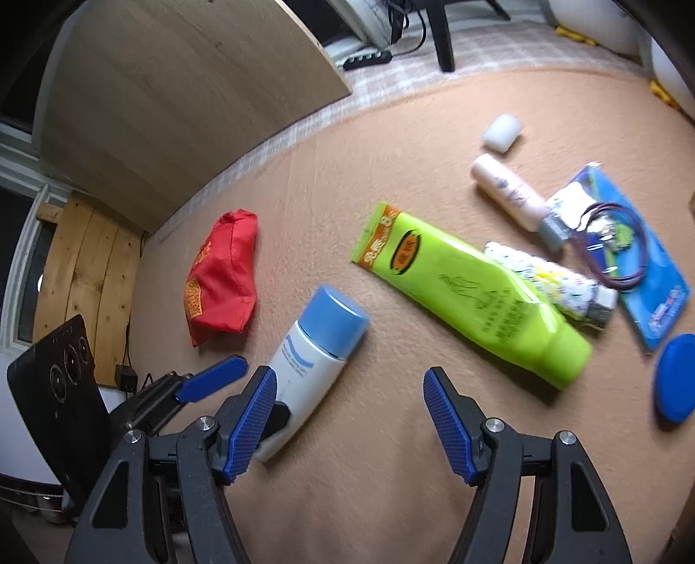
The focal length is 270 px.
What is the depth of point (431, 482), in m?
0.128
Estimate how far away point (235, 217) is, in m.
0.219
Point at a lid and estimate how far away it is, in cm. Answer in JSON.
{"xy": [554, 231], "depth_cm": 10.9}
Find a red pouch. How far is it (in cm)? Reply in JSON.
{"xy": [220, 290], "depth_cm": 21.2}
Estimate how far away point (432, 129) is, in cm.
17.7
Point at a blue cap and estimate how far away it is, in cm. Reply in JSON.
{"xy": [334, 322], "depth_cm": 15.3}
